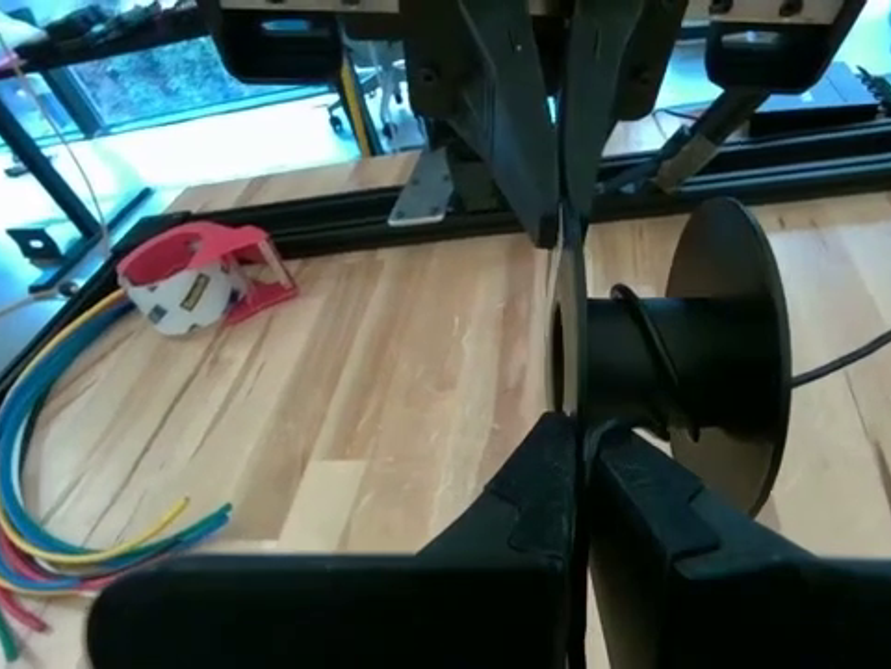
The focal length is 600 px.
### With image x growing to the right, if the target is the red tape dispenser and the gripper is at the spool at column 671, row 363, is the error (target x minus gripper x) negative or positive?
negative

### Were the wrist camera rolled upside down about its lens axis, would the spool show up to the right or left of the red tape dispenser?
left

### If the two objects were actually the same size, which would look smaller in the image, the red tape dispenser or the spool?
the red tape dispenser

